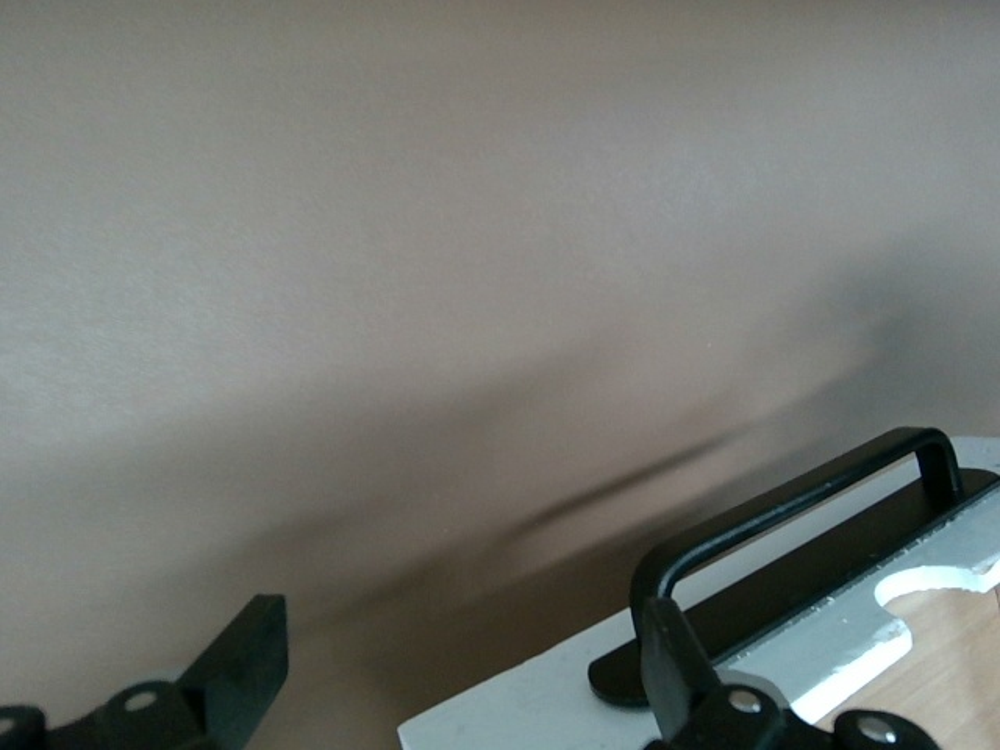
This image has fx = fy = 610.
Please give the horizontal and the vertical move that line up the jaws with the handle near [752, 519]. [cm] Right: 10.2 cm, up: 0.6 cm
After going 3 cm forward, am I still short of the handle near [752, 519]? Yes
